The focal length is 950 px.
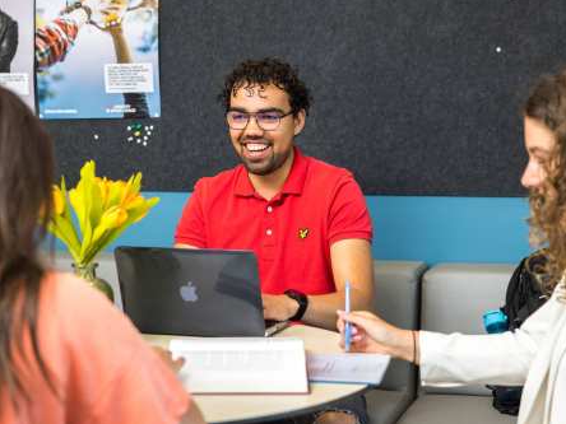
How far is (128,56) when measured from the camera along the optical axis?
325cm

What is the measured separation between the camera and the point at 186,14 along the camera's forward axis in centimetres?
320

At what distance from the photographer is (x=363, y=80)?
2.99m

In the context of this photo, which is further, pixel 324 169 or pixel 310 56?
pixel 310 56

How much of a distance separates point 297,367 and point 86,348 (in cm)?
75

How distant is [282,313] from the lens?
212 cm

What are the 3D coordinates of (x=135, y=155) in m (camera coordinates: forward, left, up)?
(3.28, 0.51, 0.19)

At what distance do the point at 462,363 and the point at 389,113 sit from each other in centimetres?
128

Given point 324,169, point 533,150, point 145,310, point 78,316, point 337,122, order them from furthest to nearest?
point 337,122, point 324,169, point 145,310, point 533,150, point 78,316

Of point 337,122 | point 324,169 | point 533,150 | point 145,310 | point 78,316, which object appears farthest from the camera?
point 337,122

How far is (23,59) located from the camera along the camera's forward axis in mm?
3387

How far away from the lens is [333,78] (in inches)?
119

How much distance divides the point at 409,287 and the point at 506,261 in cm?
35

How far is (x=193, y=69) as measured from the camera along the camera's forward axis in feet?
10.5

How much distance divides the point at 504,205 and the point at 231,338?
1.23m

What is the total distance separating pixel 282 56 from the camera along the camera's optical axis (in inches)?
121

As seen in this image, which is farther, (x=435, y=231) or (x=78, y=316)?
(x=435, y=231)

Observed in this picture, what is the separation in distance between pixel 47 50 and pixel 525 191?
1.72 m

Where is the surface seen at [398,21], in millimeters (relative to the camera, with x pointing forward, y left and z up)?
(2943, -358, 594)

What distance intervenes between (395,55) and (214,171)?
0.72 metres

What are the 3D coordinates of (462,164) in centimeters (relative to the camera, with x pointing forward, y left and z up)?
(291, -55, 14)

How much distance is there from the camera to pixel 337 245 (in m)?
2.47

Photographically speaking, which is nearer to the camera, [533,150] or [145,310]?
[533,150]
